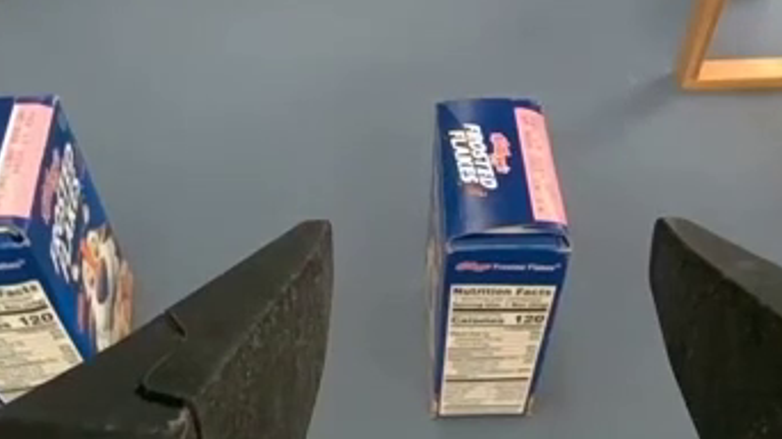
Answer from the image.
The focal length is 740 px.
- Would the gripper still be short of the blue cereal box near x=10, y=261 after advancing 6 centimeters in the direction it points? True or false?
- True
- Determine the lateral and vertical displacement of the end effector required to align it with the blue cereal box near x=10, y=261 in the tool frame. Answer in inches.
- 5.9 inches left, 2.7 inches down
